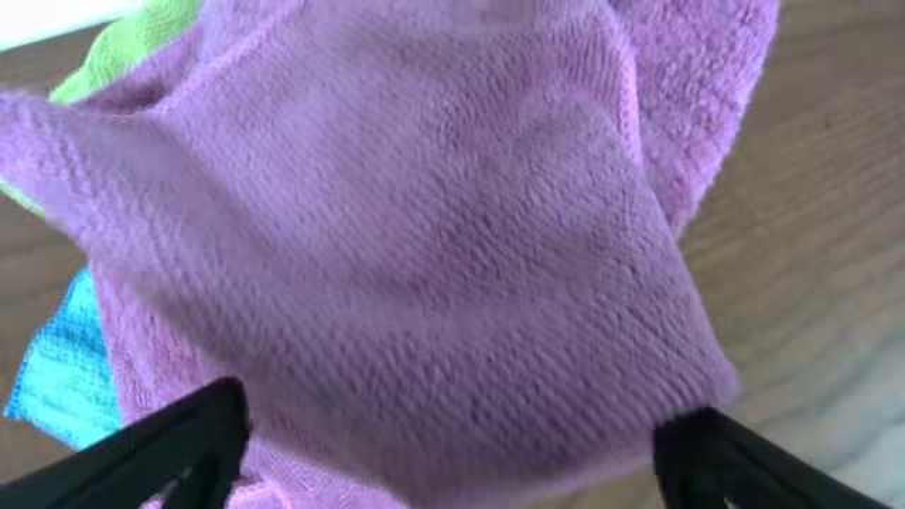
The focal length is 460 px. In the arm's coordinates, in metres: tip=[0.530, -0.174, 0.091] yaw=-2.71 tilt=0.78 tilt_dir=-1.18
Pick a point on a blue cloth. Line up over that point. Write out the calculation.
Blue cloth: pixel (57, 369)
Where the gripper would land: (447, 420)
Error right in the image ≈ -0.151 m
Error up in the image ≈ 0.017 m
Image right, in the arm's axes = (cos(yaw), sin(yaw)) = (cos(-2.71), sin(-2.71)) = (-0.908, -0.418)
Image up, in the arm's axes = (-sin(yaw), cos(yaw)) = (0.418, -0.908)
Move = error right · image right + error up · image up = -0.151 · (-0.908, -0.418) + 0.017 · (0.418, -0.908) = (0.144, 0.048) m
Goal = tip + move = (0.530, -0.174) + (0.144, 0.048) = (0.674, -0.126) m
Distance to move = √(0.144² + 0.048²) = 0.152 m
Lined up before moving (within 0.02 m)? 0.152 ≥ 0.02, so no
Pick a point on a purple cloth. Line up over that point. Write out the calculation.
Purple cloth: pixel (426, 241)
Where the gripper would land: (447, 420)
Error right in the image ≈ -0.005 m
Error up in the image ≈ 0.037 m
Image right, in the arm's axes = (cos(yaw), sin(yaw)) = (cos(-2.71), sin(-2.71)) = (-0.908, -0.418)
Image up, in the arm's axes = (-sin(yaw), cos(yaw)) = (0.418, -0.908)
Move = error right · image right + error up · image up = -0.005 · (-0.908, -0.418) + 0.037 · (0.418, -0.908) = (0.020, -0.032) m
Goal = tip + move = (0.530, -0.174) + (0.020, -0.032) = (0.550, -0.206) m
Distance to move = √(0.020² + (-0.032)²) = 0.038 m
Lined up before moving (within 0.02 m)? 0.038 ≥ 0.02, so no
